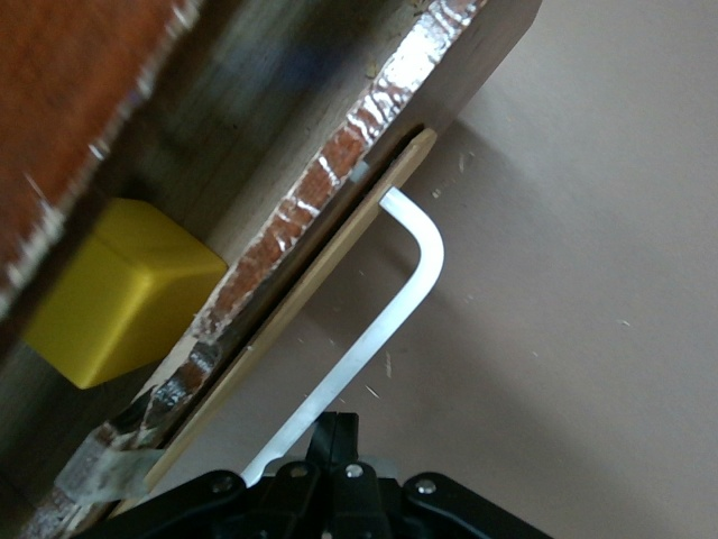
Question: Determine whether the point at (43, 210) is positioned at a distance of less than 40 millimeters from the camera. Answer yes or no.
Answer: no

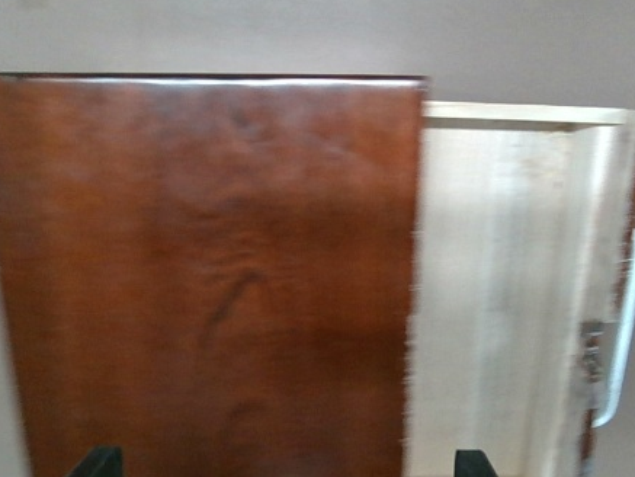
Question: Determine whether the drawer at (507, 317) is positioned at a distance of less than 580 millimeters from the camera. Answer yes or no.
Answer: yes

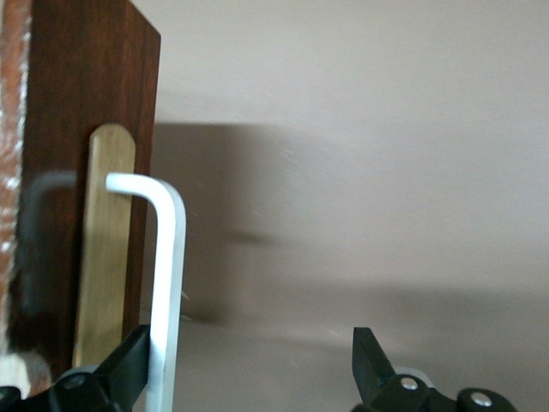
Question: Determine whether the point at (422, 340) is positioned at a distance of less than 100 millimeters from the camera. Answer yes or no.
Answer: no

